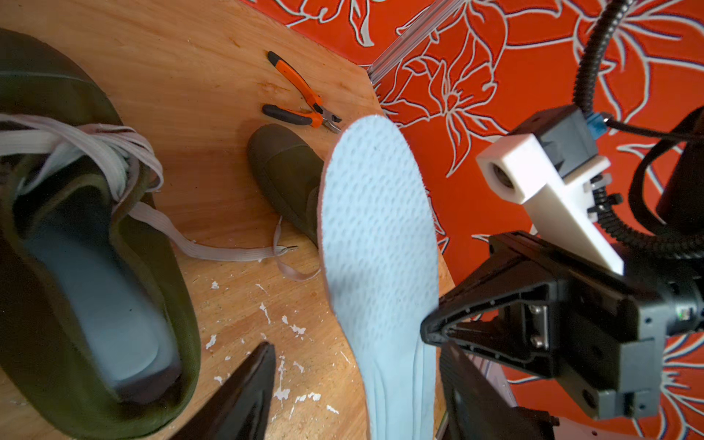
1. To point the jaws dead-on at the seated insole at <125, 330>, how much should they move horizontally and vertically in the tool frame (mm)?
Move 155 mm to the left and 53 mm down.
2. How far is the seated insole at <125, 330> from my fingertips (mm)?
Looks like 172 mm.
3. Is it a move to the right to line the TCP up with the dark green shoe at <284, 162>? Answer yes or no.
no
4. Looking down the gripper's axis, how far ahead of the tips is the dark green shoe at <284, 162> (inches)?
Something like 9.0 in.
